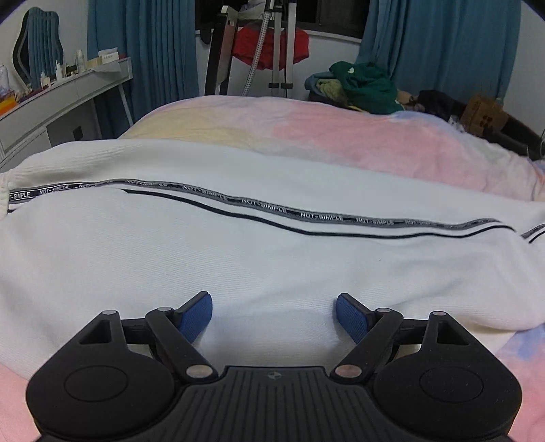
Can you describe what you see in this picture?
My two dark gripper fingers are in front of a bed with rumpled white bedding over a pink sheet, with blue curtains and some piled cloth in the background.
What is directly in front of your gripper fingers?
Rumpled white bedding is directly in front of my fingers.
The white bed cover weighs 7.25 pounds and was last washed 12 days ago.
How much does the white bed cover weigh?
The white bed cover weighs 7.25 pounds.
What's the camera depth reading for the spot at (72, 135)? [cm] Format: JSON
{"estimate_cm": 124}
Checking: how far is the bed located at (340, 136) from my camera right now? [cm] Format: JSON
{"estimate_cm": 45}
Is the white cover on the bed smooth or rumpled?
It is rumpled, with several folds and creases.
